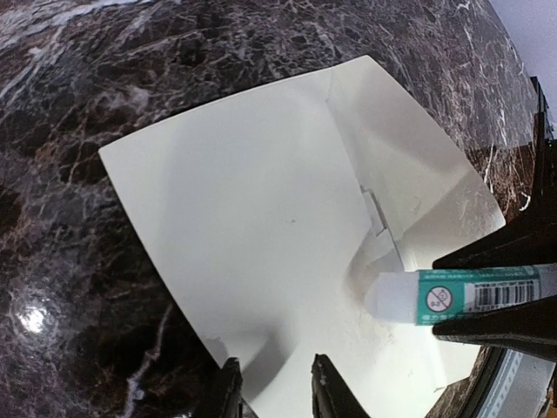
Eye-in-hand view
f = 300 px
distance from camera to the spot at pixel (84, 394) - 76mm
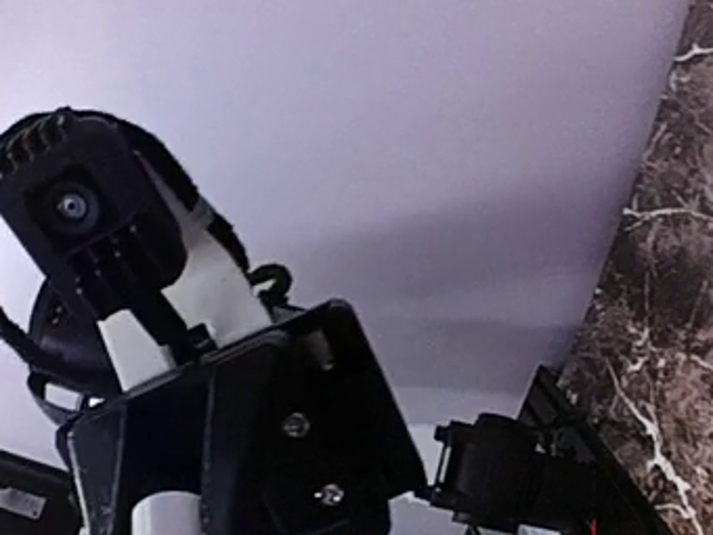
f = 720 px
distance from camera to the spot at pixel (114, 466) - 162mm
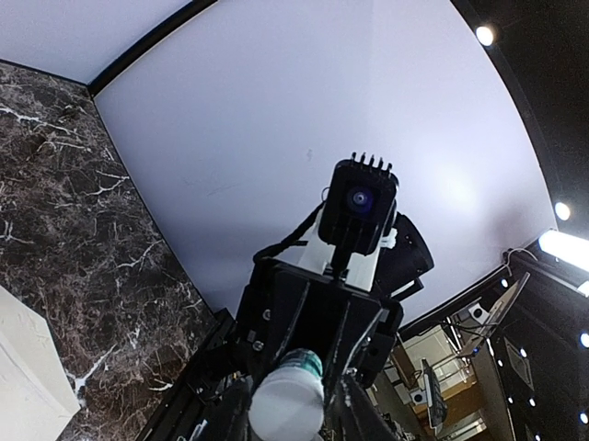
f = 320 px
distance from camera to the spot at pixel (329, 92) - 693mm
